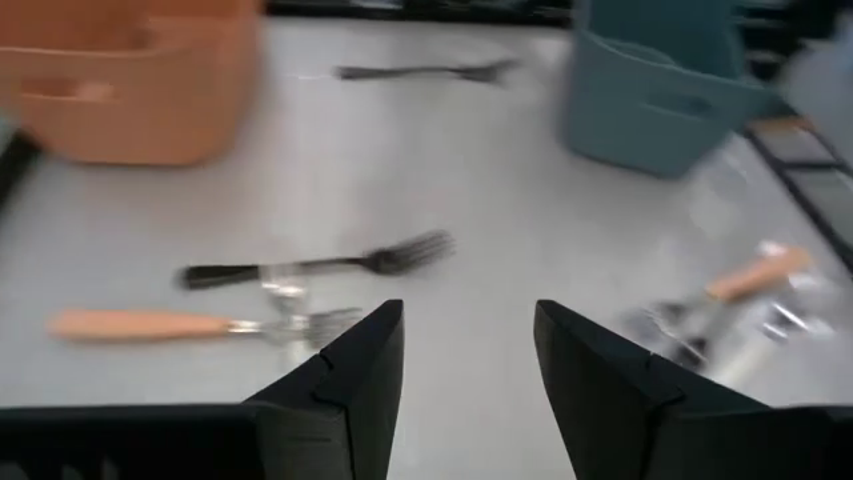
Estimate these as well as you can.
<question>Which image direction, right or left, takes a centred tool toward the orange-handled fork at pixel (201, 324)?</question>
<answer>Left</answer>
<question>Which side of the image, left or right, is farther from the orange-handled fork at pixel (201, 324)?</question>
<answer>Right</answer>
